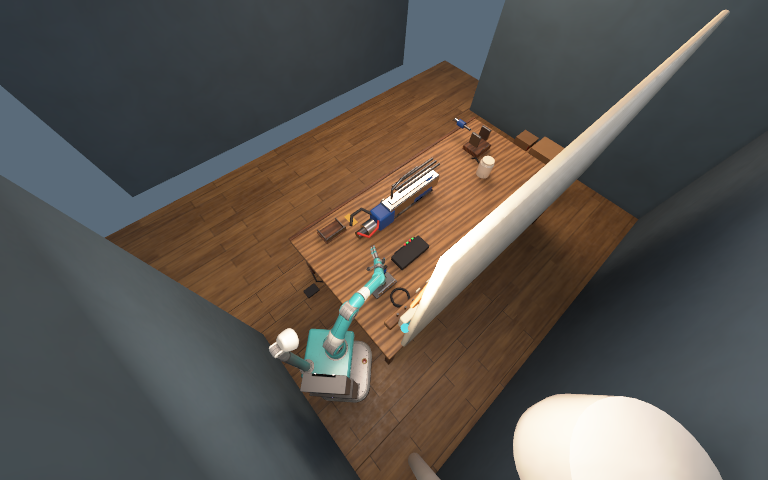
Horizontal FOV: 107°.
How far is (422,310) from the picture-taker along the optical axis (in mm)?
1134

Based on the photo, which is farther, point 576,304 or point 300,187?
point 300,187

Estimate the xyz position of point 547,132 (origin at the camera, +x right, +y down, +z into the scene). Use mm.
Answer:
(2185, -1436, 3809)

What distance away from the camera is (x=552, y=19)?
3070 millimetres

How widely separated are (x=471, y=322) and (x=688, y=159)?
2.75 metres

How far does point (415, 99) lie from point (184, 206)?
3.67m

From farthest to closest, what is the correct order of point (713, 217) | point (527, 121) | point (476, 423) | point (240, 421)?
point (527, 121) > point (476, 423) > point (713, 217) > point (240, 421)

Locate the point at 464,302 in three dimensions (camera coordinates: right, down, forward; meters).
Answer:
(0.841, 0.653, 2.977)

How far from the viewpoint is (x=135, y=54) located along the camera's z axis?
266.4cm

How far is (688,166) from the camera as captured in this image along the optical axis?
2.92m

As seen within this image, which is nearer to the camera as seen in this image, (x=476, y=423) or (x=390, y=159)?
(x=476, y=423)

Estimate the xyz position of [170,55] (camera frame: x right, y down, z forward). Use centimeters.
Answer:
(-212.7, -183.8, 284.0)

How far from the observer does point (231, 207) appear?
3471 millimetres

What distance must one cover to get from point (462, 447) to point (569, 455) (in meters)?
2.00

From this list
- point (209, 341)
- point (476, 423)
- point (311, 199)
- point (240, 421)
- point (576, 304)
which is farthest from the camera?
point (311, 199)

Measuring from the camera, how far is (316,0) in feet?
11.20

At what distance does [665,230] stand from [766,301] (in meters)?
1.80

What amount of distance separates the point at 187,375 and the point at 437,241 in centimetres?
195.3

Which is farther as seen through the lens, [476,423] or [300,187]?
[300,187]

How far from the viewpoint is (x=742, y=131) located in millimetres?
2513

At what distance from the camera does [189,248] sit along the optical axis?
318.2cm

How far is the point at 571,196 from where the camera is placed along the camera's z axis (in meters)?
3.73

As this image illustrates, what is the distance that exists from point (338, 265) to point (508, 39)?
11.448 ft
